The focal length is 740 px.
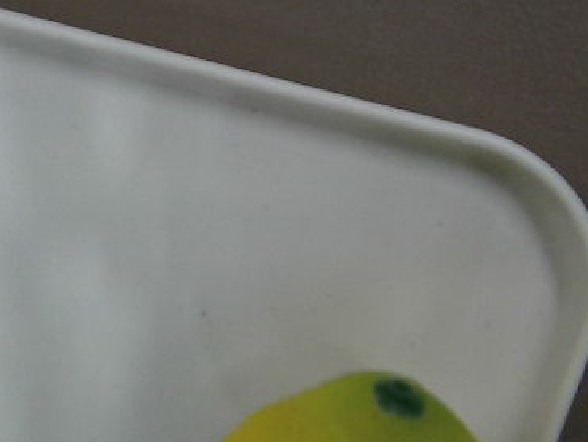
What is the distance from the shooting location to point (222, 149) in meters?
0.17

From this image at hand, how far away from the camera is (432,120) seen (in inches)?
6.11

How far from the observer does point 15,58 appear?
0.18m

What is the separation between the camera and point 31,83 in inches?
7.08

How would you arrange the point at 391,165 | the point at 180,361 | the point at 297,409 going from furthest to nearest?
the point at 180,361 → the point at 391,165 → the point at 297,409

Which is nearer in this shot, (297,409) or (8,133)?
(297,409)

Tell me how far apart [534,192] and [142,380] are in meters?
0.11

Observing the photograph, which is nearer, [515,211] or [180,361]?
[515,211]

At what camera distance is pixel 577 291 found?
16.1 centimetres

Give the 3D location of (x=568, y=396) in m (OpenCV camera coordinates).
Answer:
(0.058, 0.037, 0.162)

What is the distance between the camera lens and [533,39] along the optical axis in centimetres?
15.5

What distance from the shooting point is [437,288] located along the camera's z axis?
0.17m

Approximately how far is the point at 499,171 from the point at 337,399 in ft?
0.19

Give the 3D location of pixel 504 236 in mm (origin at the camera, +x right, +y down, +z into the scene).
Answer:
(47, 3, 166)

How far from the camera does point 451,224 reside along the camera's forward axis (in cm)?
16.8

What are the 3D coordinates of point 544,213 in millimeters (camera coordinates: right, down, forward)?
(53, -2, 159)

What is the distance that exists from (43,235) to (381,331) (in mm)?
90

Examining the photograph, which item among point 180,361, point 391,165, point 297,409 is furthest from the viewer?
point 180,361

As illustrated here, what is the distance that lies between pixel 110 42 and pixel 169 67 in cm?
1.5

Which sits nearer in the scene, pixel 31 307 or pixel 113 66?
pixel 113 66

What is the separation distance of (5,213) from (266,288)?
0.07 metres

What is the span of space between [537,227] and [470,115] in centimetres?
2.8

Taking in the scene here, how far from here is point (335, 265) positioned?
0.579 ft
